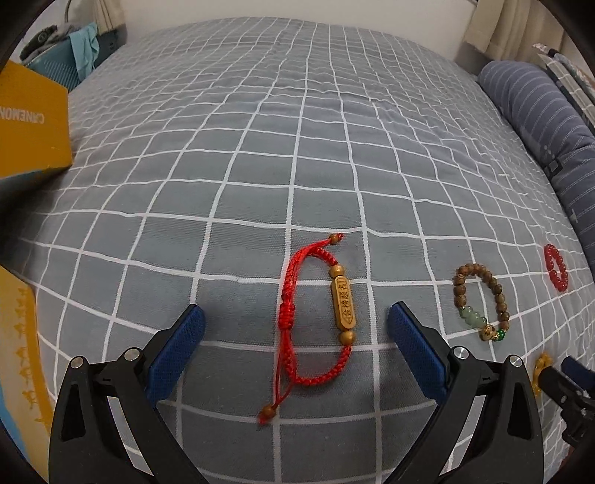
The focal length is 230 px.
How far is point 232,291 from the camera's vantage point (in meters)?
0.117

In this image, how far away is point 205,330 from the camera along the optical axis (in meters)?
0.104

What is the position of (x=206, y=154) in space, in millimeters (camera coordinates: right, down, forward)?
(-76, -77, 175)

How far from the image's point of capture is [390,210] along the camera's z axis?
160 millimetres

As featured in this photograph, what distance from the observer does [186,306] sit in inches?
4.31

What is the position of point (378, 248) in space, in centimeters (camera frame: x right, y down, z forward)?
(5.3, 0.3, 14.0)

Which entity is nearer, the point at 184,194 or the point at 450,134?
the point at 184,194

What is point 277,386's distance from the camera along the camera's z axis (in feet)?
0.304

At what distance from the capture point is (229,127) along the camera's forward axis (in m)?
0.202

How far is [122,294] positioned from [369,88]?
1.414 ft

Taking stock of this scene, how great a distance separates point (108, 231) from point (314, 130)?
20.6cm

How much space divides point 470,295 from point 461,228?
0.209 feet

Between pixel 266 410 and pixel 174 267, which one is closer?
pixel 266 410

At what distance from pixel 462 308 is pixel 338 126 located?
0.208 meters

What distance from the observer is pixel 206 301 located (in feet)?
0.370

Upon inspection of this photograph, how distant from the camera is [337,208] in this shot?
0.508ft

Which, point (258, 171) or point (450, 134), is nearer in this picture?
point (258, 171)

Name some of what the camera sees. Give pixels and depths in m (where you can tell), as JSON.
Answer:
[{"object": "gold charm", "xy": [344, 303], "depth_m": 0.114}, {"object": "yellow box", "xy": [30, 123]}, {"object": "white grid", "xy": [298, 149], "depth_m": 0.189}]
